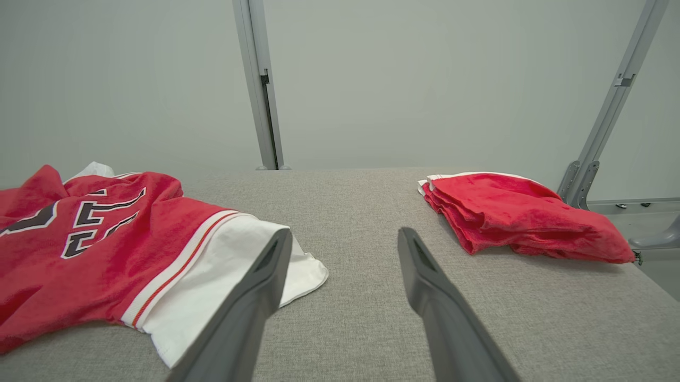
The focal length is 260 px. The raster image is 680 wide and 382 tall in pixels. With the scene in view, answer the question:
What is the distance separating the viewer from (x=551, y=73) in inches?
27.81

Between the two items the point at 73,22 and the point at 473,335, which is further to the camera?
the point at 73,22

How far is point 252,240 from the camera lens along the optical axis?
227 mm

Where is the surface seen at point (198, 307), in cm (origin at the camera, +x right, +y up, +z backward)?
(-10.8, -7.4, -19.8)

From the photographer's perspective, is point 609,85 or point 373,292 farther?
point 609,85

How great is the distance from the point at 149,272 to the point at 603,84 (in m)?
1.14

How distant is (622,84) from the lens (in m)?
0.72

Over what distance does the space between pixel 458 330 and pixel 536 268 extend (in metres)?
0.24

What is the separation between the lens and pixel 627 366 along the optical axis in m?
0.17

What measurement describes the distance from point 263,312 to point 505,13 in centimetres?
88.2

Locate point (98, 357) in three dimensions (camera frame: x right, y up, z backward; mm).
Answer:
(-169, -103, -175)

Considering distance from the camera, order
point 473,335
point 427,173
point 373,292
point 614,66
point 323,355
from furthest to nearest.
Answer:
1. point 614,66
2. point 427,173
3. point 373,292
4. point 323,355
5. point 473,335

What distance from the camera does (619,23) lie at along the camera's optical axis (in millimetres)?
645

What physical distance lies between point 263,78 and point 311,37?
162 millimetres

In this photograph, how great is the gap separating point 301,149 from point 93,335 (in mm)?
667

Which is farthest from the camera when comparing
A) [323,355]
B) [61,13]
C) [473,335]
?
[61,13]

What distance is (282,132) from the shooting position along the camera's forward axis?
2.501ft

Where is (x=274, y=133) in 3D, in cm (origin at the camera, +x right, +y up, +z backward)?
(-19.1, 22.6, -76.2)

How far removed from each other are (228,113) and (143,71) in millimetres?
227

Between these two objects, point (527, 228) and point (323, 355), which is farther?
point (527, 228)

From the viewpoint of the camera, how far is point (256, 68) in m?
0.68

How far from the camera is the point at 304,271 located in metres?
0.23

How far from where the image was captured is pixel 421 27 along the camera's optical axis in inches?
25.30
